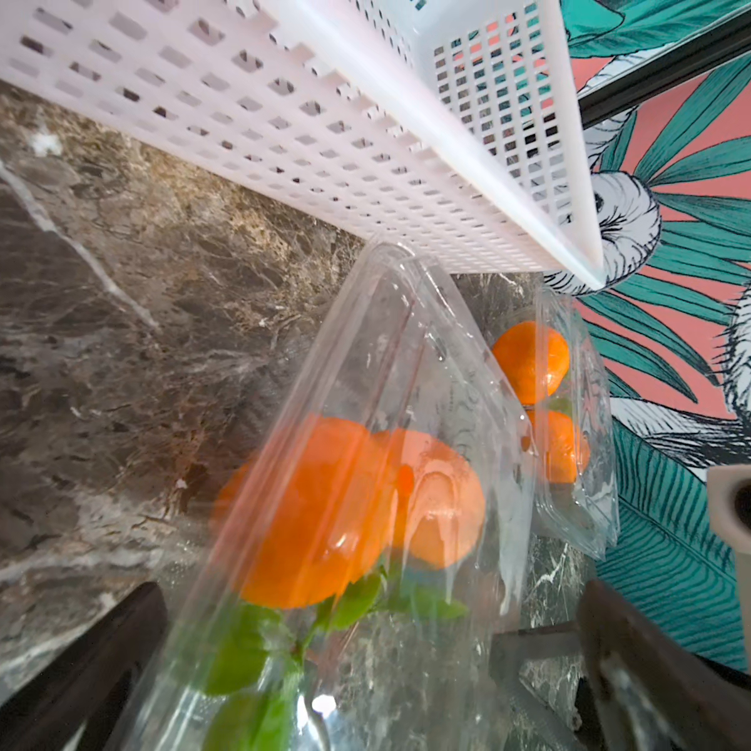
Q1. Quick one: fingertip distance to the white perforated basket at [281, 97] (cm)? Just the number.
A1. 12.0

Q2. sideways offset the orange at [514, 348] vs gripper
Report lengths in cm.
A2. 11.5 right

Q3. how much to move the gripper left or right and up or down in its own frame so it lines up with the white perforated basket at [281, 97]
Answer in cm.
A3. 2.3 left and 9.7 up

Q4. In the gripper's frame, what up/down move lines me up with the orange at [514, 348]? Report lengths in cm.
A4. 5.0 down

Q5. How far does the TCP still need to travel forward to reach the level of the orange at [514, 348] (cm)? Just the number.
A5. 23.8

